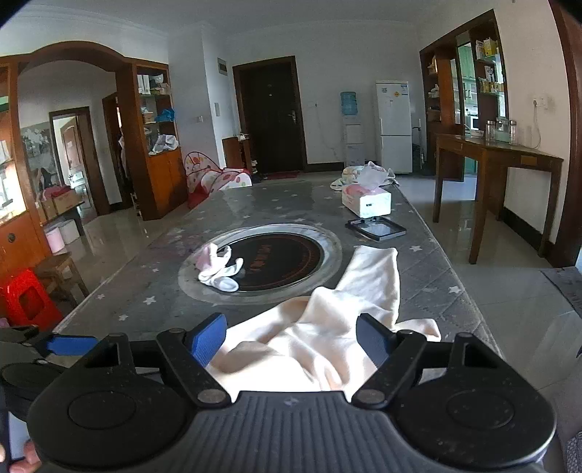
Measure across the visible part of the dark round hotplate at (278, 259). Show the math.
Real span ≈ 15.2 cm
Edges: (243, 265), (323, 252)
Span in pixels = √((323 - 243)² + (265 - 252)²) = 81 px
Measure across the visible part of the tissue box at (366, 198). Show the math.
Real span ≈ 7.0 cm
Edges: (366, 188), (366, 218)
Span in pixels = 218 - 188 = 30 px
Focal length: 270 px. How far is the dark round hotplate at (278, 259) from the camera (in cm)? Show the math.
Distance from the camera = focal length × real span / span in pixels = 270 × 15.2 / 81 = 50.7 cm
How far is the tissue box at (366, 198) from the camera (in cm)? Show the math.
Distance from the camera = focal length × real span / span in pixels = 270 × 7.0 / 30 = 63.0 cm
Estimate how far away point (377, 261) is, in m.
0.426
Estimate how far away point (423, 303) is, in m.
0.335
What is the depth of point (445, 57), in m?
2.599
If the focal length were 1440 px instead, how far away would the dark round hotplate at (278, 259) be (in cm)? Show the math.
Distance from the camera = focal length × real span / span in pixels = 1440 × 15.2 / 81 = 270.2 cm
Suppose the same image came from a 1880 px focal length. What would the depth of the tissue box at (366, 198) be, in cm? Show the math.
Distance from the camera = focal length × real span / span in pixels = 1880 × 7.0 / 30 = 438.7 cm
